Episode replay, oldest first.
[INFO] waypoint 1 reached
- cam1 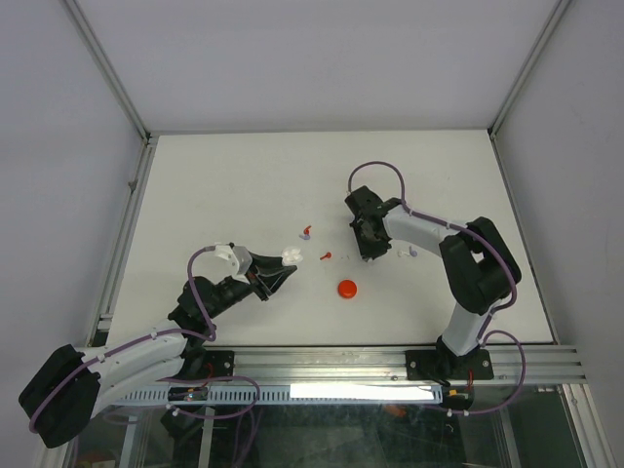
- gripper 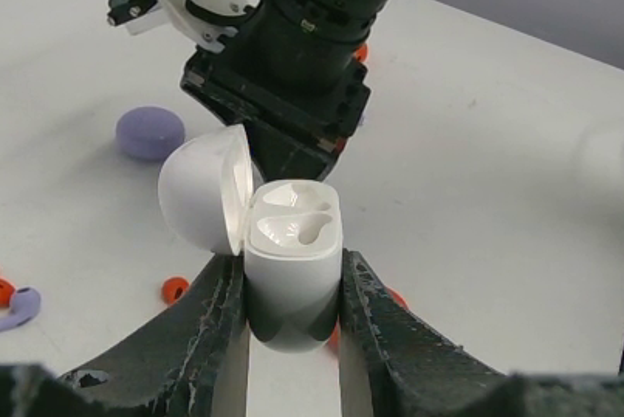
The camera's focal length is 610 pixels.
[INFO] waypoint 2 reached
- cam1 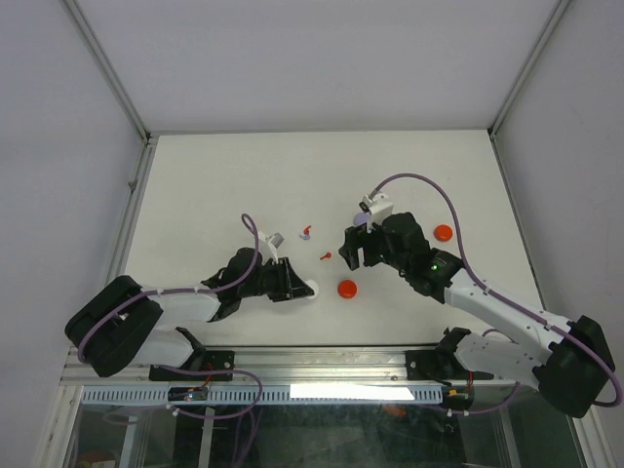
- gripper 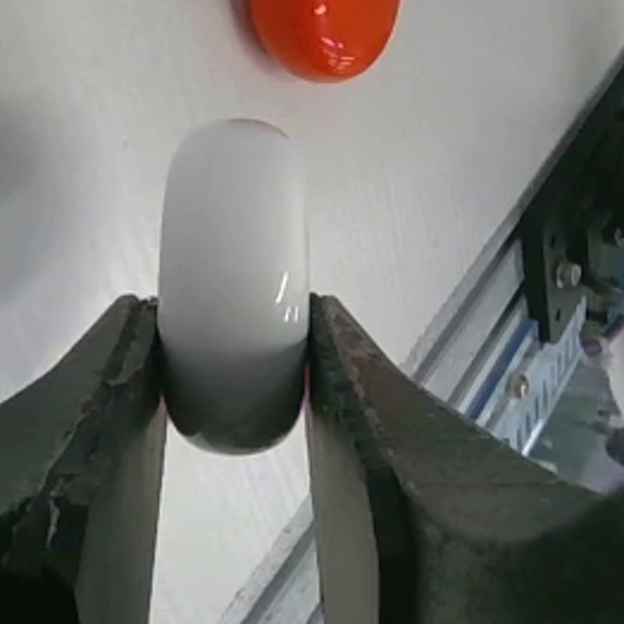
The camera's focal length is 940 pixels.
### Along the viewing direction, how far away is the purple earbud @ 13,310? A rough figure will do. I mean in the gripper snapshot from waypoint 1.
about 13 in

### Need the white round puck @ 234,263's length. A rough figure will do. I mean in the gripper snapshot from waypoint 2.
about 2 in

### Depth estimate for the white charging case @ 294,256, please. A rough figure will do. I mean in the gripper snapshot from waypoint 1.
about 5 in

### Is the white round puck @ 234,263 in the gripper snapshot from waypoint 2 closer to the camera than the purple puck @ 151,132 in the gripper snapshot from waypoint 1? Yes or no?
yes

